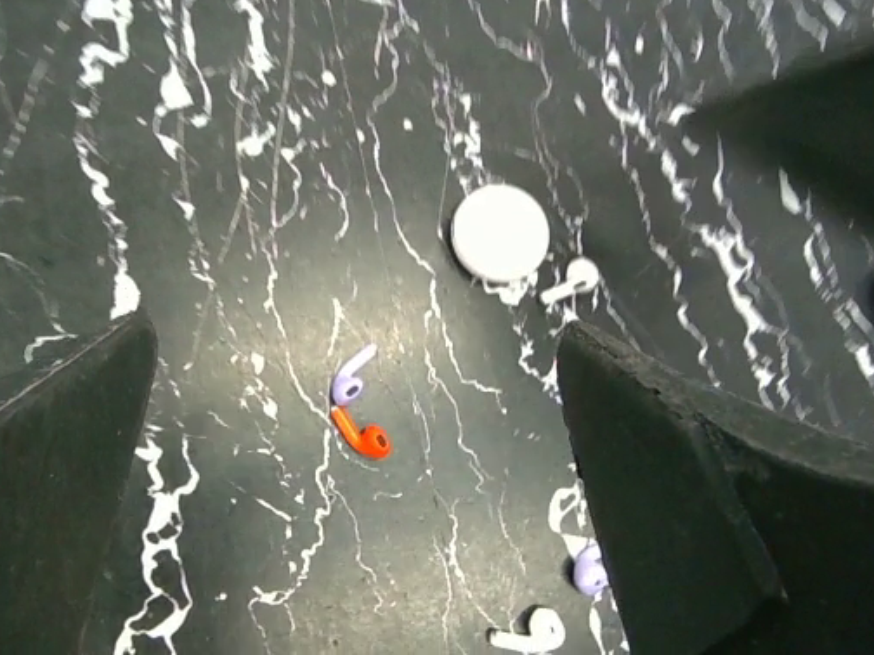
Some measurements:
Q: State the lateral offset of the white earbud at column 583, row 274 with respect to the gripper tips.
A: 5 inches to the right
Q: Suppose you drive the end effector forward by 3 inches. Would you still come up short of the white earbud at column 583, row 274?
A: yes
